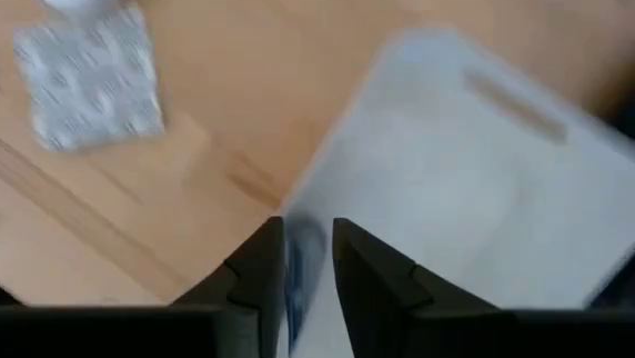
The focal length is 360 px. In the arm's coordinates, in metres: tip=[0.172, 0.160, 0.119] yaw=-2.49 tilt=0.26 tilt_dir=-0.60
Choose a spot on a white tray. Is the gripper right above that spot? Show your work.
White tray: pixel (480, 185)
Spot straight below the gripper: (310, 179)
Error right in the image ≈ 0.109 m
Error up in the image ≈ -0.002 m
Image right, in the arm's axes = (cos(yaw), sin(yaw)) = (cos(-2.49), sin(-2.49)) = (-0.795, -0.606)
Image up, in the arm's axes = (-sin(yaw), cos(yaw)) = (0.606, -0.795)
Move = error right × image right + error up × image up = 0.109 × (-0.795, -0.606) + (-0.002) × (0.606, -0.795) = (-0.088, -0.064) m
Goal = tip + move = (0.172, 0.160) + (-0.088, -0.064) = (0.084, 0.096) m
Length of the move = √((-0.088)² + (-0.064)²) = 0.109 m
Lined up (within 0.02 m)? 0.109 ≥ 0.02, so no
